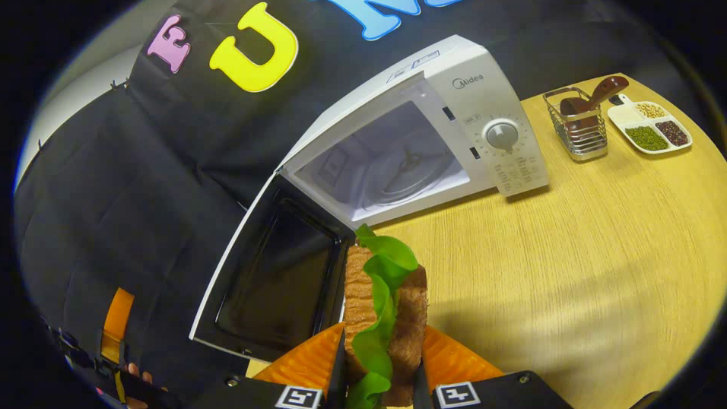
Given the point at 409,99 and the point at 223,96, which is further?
the point at 223,96

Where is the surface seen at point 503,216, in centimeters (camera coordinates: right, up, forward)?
(20.6, -1.6, 31.4)

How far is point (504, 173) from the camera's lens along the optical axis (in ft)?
0.962

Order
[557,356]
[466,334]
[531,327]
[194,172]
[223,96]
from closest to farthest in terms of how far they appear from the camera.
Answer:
[557,356], [531,327], [466,334], [223,96], [194,172]

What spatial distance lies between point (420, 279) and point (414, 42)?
0.627 meters

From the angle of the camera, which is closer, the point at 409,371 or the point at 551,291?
the point at 409,371

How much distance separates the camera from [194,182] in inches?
35.53

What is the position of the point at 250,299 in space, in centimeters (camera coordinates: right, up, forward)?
(-15.3, -13.9, 27.6)

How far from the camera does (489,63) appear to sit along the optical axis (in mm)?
196

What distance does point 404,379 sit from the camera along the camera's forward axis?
0.283 ft

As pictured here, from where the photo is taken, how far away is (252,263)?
0.301m

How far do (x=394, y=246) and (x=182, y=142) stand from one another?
1094mm

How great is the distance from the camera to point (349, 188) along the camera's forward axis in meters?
0.503

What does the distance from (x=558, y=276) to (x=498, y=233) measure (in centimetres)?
11.5

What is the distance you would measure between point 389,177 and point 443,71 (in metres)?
0.290

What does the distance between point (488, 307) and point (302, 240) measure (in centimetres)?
30.3

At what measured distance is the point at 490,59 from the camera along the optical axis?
19.2cm

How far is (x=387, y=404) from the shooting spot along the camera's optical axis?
84mm

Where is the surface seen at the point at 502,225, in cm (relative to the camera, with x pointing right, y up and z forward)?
(19.8, -3.1, 30.6)

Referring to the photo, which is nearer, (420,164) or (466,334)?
(466,334)

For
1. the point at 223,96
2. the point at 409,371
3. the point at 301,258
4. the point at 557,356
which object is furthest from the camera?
the point at 223,96

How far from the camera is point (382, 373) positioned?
8.3cm

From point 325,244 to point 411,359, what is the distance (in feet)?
1.146
